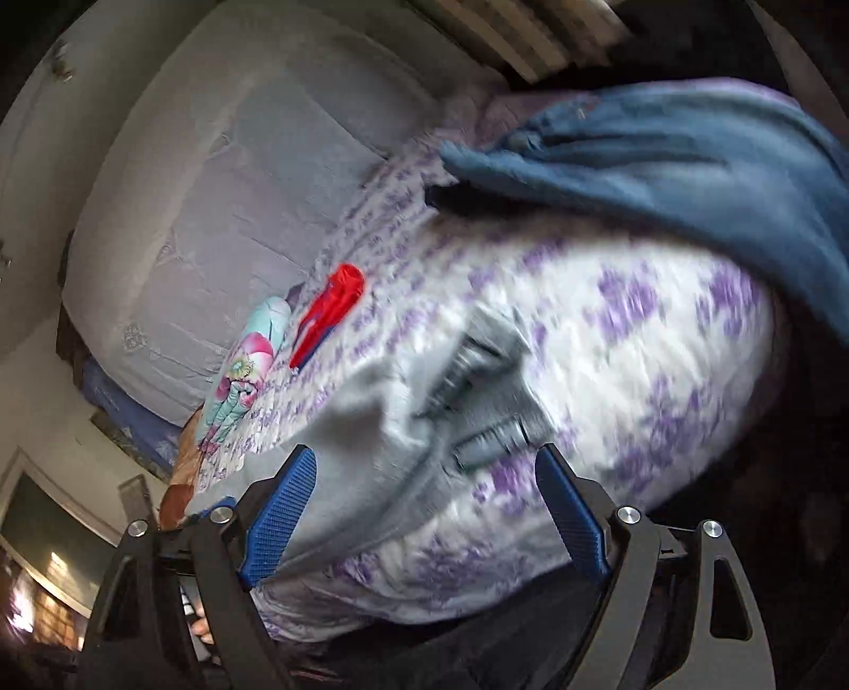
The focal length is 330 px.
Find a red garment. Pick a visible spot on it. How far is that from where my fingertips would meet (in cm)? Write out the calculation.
Where the fingertips would meet: pixel (428, 451), depth: about 12.9 cm
Red garment: pixel (346, 283), depth: about 61.6 cm
Ahead = object depth - fingertip depth = 61.6 - 12.9 = 48.7 cm
Right of the fingertips: about -15.7 cm
Down from the fingertips: about -18.9 cm
Total distance = sqrt(ahead^2 + right^2 + down^2) = sqrt(48.7^2 + (-15.7)^2 + (-18.9)^2) = 54.5 cm
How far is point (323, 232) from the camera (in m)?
0.956
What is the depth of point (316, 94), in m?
0.692
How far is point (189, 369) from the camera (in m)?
1.127
